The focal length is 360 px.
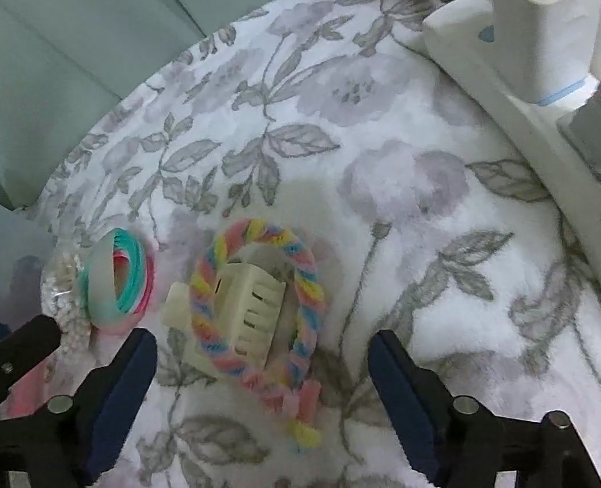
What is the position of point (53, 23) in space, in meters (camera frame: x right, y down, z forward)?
(-0.211, -0.198, 0.211)

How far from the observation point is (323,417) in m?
0.138

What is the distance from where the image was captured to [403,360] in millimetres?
91

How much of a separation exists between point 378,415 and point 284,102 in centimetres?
19.2

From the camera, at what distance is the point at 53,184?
38.9cm

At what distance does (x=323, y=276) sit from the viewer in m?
0.164

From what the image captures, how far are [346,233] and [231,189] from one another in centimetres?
8.5

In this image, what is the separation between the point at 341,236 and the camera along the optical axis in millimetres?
167

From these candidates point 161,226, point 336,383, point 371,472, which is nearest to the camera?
point 371,472

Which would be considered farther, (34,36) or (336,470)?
(34,36)

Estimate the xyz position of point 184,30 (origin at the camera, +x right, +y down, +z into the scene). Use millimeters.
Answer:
(-105, -204, 280)

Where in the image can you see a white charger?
(540, 10)

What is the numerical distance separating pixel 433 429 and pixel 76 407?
0.081 metres

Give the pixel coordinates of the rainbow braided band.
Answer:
(252, 292)

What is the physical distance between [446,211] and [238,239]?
0.090m

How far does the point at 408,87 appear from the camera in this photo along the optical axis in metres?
0.180

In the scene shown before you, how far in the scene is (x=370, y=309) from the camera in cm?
14.7

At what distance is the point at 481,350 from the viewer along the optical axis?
120mm

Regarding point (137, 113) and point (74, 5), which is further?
point (137, 113)
